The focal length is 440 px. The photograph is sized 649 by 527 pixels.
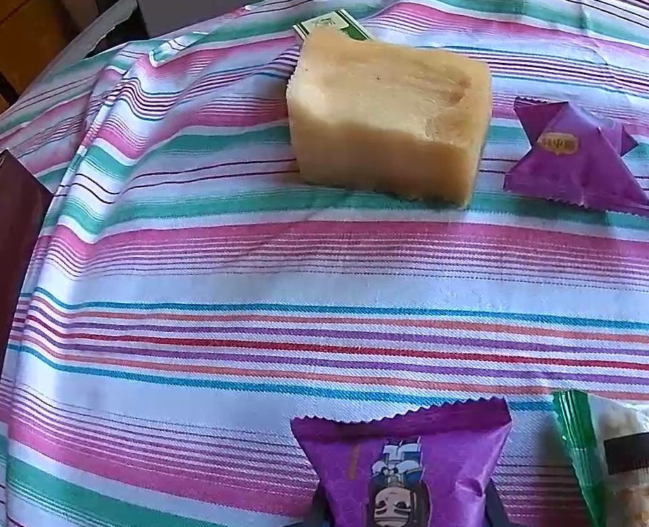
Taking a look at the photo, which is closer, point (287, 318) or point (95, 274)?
point (287, 318)

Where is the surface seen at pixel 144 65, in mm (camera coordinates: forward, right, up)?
(312, -152, 170)

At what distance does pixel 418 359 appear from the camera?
13.1cm

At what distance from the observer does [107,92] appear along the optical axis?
31.0 centimetres

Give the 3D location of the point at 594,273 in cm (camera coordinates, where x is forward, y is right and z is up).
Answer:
(13.4, 9.5, 0.1)

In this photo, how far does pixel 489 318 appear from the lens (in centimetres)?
13.3

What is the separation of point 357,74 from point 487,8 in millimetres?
165

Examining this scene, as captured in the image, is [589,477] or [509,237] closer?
[589,477]

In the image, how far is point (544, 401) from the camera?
11.3 centimetres

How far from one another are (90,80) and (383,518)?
48.2cm

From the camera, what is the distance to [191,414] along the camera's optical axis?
140 millimetres

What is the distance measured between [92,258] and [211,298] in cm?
9.0

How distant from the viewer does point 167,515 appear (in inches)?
4.75

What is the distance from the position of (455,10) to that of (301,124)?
0.176 m

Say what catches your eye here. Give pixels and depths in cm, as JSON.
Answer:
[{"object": "purple packet", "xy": [404, 495], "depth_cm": 8.4}]

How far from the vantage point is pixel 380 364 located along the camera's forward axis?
134 millimetres

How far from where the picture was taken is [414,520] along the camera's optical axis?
0.079m

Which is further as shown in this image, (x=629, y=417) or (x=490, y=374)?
(x=490, y=374)
